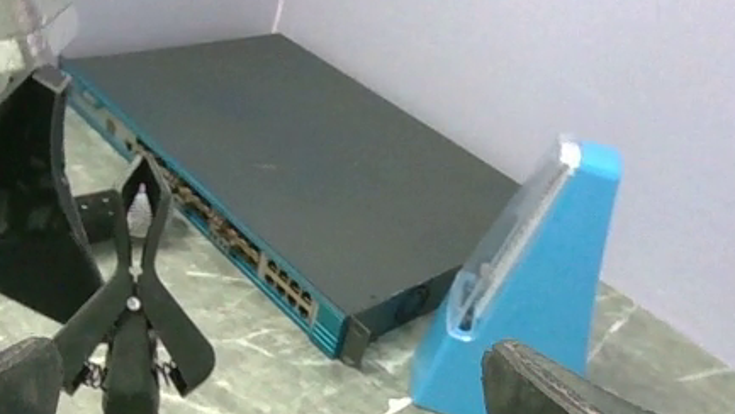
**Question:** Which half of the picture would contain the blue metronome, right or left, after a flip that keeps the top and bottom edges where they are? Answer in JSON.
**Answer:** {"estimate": "left"}

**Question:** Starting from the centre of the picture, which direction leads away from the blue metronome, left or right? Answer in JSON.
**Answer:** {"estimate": "left"}

